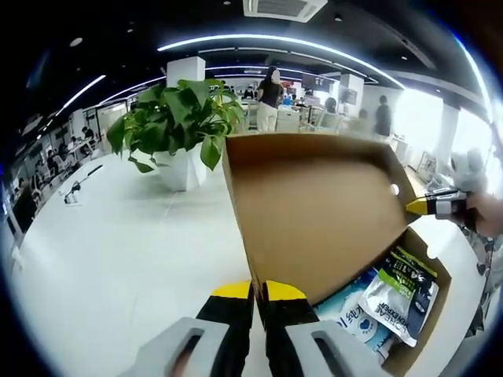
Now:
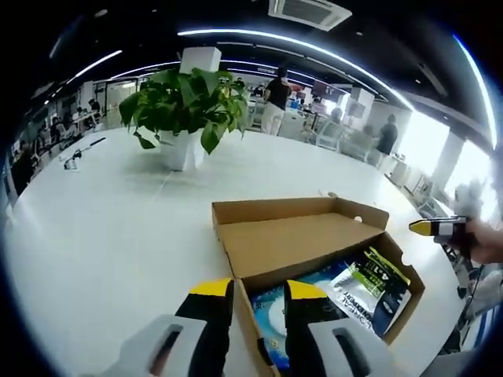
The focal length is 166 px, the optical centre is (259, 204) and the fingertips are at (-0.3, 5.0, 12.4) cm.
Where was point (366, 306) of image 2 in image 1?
[400, 311]
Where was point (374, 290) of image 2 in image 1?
[405, 291]
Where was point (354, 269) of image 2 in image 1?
[384, 273]
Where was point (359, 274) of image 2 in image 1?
[389, 277]
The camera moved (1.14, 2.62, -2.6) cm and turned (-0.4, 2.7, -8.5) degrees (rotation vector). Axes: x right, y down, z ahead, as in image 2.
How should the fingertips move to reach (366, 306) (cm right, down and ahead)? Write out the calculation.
In image 1: (400, 311)
Lens distortion: too large to triangulate
Estimated depth ≈ 15.5 cm
Right of the camera ≈ 14.3 cm
Down from the camera ≈ 13.7 cm
From the fingertips = (right, down, depth) - fingertips = (14.3, 13.7, 15.5) - (-0.3, 5.0, 12.4) = (14.6, 8.7, 3.1) cm
Would the fingertips close on that exact spot? no
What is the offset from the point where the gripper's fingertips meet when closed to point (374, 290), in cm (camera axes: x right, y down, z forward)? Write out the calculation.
In image 1: (405, 291)
Lens distortion: too large to triangulate
Estimated depth ≈ 17.6 cm
Right of the camera ≈ 17.1 cm
Down from the camera ≈ 12.7 cm
From the fingertips = (right, down, depth) - fingertips = (17.1, 12.7, 17.6) - (-0.3, 5.0, 12.4) = (17.4, 7.7, 5.2) cm
Would the fingertips close on that exact spot? no
